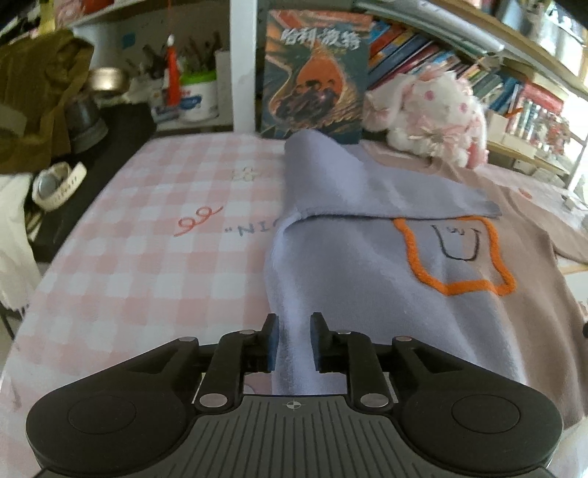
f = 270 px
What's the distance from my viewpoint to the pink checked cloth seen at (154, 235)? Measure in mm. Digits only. 255
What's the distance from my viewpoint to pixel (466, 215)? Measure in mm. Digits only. 290
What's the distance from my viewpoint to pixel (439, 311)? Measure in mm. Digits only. 183
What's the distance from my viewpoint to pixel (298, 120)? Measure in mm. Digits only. 404
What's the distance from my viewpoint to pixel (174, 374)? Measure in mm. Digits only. 67
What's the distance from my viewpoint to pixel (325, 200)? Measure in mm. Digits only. 275
